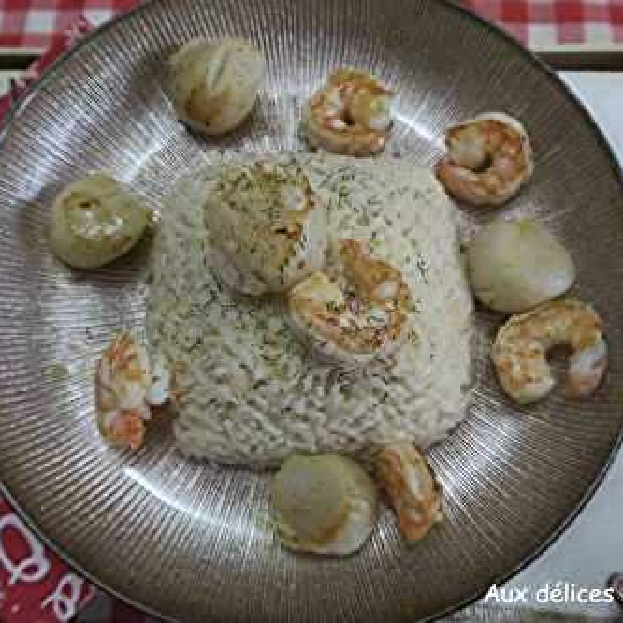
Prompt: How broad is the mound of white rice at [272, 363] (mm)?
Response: 115 mm

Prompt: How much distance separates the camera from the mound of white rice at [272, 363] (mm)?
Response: 441 mm

